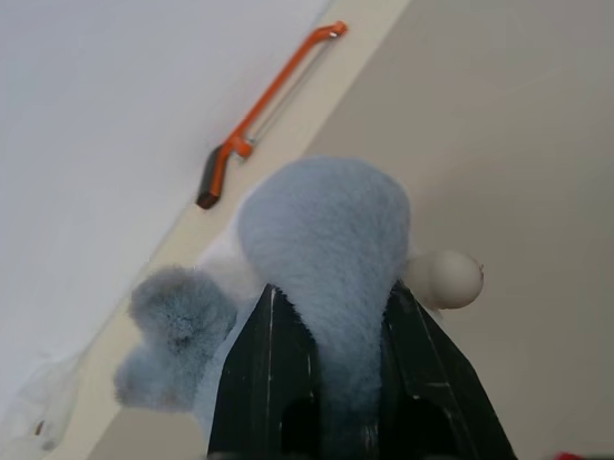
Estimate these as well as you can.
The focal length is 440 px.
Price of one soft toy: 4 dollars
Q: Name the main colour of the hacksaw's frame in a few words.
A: Orange
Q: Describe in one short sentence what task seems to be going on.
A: A gripper is holding or picking up a fluffy soft toy.
Q: Between the spot @ (x=325, y=226) and the spot at (x=168, y=154), what's the distance, in cm?
A: about 49.3 cm
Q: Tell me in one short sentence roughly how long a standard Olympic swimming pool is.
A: A standard Olympic swimming pool is 50 metres long.
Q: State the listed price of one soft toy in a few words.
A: 4 dollars
Q: For the spot at (x=266, y=41) and the spot at (x=360, y=191), whose distance to the camera is larger?
A: the spot at (x=266, y=41)
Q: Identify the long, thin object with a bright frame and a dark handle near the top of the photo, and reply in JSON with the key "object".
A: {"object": "hacksaw"}
